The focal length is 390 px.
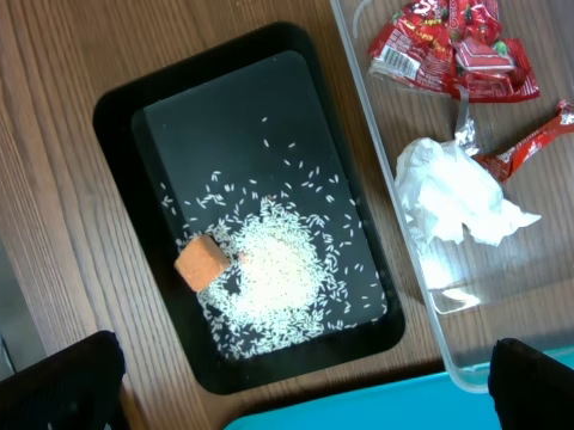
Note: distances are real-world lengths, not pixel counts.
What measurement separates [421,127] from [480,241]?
105 mm

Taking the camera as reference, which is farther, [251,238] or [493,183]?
[251,238]

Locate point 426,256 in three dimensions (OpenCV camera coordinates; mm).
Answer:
(121, 36, 332)

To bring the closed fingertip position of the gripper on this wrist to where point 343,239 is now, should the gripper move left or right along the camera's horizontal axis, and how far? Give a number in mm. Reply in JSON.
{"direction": "right", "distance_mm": 46}

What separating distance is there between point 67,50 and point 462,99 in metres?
0.339

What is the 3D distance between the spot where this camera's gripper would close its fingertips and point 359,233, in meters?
0.249

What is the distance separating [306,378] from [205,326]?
0.107 meters

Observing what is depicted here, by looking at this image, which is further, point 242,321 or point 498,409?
point 242,321

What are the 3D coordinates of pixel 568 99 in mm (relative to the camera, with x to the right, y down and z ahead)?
(227, -93, 299)

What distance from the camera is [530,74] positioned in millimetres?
277

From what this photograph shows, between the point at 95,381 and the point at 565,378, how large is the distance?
0.095m

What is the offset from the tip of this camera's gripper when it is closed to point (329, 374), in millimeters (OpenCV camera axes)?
(36, 116, 266)

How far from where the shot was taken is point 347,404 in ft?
1.178

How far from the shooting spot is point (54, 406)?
2.89 inches

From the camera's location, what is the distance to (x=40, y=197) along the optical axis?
14.81 inches

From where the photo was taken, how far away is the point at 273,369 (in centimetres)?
35.1

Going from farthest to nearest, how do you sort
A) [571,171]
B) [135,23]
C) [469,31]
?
[135,23] → [571,171] → [469,31]

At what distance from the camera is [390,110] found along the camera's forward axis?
12.59 inches

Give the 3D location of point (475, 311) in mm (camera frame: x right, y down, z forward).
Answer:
(167, 85, 334)

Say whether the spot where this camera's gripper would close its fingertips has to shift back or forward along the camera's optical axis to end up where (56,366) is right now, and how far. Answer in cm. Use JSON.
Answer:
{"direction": "back", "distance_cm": 2.0}

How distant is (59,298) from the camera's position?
389 mm

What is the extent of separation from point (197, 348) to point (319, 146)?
0.209 meters

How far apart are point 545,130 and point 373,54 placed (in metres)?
0.146

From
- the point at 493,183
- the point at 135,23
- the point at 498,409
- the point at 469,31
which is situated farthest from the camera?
the point at 135,23

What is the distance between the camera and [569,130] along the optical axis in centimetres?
29.0

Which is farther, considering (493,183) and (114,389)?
(493,183)

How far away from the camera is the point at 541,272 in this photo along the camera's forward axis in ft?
1.053
